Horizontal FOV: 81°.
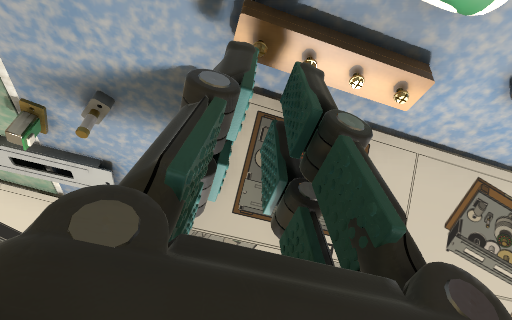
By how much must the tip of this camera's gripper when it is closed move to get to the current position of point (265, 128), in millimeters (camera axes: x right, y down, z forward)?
(5, -5, 69)

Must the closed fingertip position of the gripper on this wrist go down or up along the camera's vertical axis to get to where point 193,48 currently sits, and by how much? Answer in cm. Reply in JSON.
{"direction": "up", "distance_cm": 5.2}

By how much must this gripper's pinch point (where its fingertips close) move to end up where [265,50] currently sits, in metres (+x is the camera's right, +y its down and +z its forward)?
(0.003, -0.040, 0.024)

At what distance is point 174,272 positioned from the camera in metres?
0.03

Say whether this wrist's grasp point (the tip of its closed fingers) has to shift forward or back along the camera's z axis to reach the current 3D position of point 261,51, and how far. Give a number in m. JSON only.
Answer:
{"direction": "forward", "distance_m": 0.023}

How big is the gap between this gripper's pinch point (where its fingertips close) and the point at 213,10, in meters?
0.08

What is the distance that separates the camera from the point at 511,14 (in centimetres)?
14.7

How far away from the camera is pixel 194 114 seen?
0.225 ft

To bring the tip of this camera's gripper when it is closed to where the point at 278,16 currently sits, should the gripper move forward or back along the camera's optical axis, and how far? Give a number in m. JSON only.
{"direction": "forward", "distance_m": 0.026}

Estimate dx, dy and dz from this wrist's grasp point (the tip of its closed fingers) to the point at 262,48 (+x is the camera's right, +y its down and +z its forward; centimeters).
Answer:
(0.2, -4.0, 2.2)

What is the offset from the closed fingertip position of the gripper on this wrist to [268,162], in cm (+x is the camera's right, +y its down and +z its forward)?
(0.4, 1.7, 0.2)

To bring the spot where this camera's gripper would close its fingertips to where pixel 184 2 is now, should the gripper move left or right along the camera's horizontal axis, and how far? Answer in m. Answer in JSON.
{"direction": "left", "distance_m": 0.040}

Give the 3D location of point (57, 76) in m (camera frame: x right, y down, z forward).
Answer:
(-0.141, -0.059, 0.212)

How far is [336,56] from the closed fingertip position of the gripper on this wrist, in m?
0.06

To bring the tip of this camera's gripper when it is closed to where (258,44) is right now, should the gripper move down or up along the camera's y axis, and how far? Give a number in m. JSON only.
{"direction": "up", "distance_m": 0.042}

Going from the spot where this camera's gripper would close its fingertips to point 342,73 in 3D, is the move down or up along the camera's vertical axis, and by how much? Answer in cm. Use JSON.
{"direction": "up", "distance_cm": 3.2}

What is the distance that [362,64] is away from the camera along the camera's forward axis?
0.526 ft
